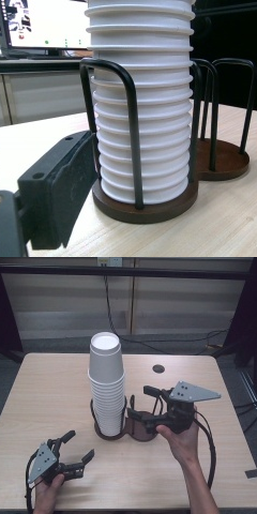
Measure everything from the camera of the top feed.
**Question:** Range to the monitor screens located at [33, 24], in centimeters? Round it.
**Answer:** 161 centimeters

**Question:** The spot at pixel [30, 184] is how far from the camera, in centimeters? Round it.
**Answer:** 7 centimeters

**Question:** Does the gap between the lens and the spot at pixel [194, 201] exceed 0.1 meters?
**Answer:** Yes

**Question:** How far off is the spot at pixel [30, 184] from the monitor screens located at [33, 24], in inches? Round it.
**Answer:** 71 inches

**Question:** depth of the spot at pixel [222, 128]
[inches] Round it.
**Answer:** 16 inches

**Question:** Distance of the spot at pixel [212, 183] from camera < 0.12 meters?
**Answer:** No

